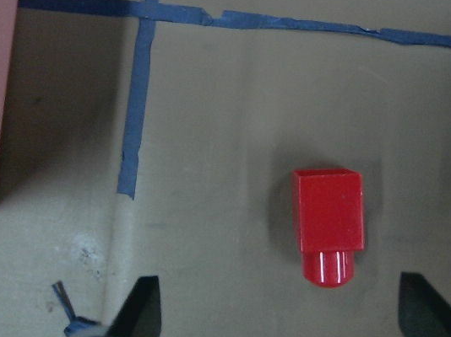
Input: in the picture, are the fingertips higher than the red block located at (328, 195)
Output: no
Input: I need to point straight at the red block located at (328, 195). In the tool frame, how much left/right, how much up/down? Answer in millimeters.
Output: right: 26 mm, then up: 29 mm
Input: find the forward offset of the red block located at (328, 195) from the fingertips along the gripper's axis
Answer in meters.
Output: 0.032 m
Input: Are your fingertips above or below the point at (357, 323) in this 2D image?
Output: above
